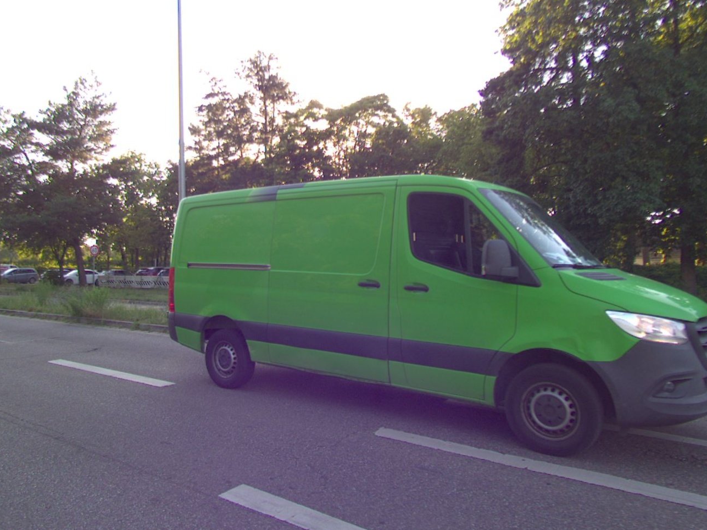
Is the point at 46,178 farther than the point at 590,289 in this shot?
Yes

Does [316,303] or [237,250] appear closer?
[316,303]

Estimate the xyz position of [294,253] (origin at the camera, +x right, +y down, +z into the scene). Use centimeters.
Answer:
(-64, -12, 583)

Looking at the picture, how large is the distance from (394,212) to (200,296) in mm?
2540

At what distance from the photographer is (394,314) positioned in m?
5.10

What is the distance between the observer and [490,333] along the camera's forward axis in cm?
462

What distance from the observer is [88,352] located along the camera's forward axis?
9198 mm

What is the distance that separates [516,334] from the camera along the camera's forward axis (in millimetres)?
4493

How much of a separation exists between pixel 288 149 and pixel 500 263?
137 ft

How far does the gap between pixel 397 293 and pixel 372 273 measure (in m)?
0.31

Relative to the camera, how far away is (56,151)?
1362 inches

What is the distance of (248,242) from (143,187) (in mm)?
64493

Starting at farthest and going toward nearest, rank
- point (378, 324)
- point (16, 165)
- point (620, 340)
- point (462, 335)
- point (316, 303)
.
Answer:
point (16, 165) > point (316, 303) > point (378, 324) > point (462, 335) > point (620, 340)

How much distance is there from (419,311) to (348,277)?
816mm

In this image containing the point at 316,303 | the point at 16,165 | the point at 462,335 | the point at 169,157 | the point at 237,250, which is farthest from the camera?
the point at 169,157

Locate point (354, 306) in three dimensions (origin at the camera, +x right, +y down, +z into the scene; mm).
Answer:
(2, 386, 5335)

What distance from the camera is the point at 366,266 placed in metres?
5.28

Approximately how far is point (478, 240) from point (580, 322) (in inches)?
39.1

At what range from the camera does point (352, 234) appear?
17.8ft

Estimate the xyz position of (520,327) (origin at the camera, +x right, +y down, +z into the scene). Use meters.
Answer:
(1.30, 0.48, 4.50)

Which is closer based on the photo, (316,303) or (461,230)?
(461,230)

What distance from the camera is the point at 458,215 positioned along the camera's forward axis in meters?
4.91

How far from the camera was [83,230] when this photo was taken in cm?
3492
